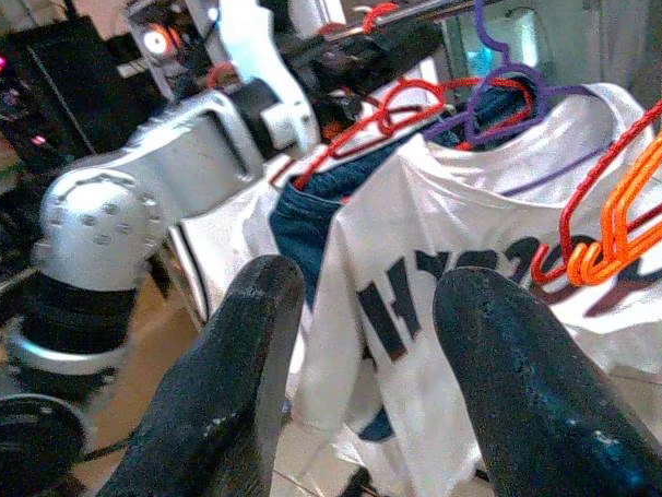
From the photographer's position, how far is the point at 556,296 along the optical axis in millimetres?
486

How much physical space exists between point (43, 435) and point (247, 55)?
0.795 ft

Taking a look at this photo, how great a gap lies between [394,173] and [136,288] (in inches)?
9.36

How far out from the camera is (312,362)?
0.457 meters

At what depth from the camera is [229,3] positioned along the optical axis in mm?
241

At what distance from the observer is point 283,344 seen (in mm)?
80

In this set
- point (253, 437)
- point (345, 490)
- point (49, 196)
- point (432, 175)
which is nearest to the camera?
point (253, 437)

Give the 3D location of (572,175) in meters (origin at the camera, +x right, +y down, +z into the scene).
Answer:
(0.227, -0.069, 0.409)

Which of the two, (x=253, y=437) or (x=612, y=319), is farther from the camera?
(x=612, y=319)

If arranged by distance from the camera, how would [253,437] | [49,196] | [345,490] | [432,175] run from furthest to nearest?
[345,490], [432,175], [49,196], [253,437]

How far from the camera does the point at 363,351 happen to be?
1.608 feet

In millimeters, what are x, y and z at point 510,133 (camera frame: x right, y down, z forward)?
(172, -110, 417)

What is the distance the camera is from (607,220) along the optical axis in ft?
0.855

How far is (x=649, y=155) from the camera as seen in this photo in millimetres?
250

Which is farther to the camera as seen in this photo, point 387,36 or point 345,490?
point 345,490

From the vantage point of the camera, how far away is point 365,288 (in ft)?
1.452

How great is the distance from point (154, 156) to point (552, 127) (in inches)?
13.58

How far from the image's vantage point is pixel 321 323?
44.4 cm

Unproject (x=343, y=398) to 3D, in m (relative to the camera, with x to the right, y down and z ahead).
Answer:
(0.014, 0.162, 0.483)

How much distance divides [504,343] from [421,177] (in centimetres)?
34.2

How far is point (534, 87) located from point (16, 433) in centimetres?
47.2

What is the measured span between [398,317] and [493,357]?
1.333 feet

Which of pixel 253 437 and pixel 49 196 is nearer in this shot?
pixel 253 437
